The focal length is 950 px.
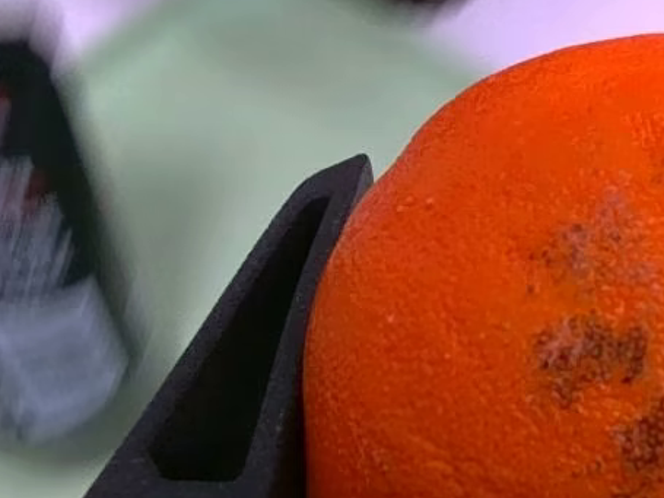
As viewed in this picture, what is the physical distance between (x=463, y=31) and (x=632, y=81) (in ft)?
0.812

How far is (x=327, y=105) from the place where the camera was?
30.5 centimetres

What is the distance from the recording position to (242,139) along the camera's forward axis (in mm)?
302

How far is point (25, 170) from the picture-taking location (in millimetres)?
169

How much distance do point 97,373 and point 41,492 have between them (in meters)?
0.048

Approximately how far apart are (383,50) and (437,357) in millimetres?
251

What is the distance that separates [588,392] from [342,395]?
2.2 cm

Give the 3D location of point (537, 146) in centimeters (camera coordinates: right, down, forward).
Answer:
(1.7, -0.9, 7.8)

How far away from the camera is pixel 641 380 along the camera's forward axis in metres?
0.065

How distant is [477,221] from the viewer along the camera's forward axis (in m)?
0.076

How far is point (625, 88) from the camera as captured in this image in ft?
0.258

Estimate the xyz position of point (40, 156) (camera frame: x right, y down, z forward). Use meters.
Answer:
(-0.046, -0.015, 0.168)

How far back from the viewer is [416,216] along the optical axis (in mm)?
81

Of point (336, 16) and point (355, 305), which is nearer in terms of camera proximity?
point (355, 305)

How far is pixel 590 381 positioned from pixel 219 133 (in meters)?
0.248

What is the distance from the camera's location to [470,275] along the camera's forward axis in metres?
0.074

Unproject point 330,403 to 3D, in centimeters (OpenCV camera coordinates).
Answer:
(0.0, 1.3, 8.1)

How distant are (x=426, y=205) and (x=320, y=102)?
230mm

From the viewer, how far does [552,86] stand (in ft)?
0.269
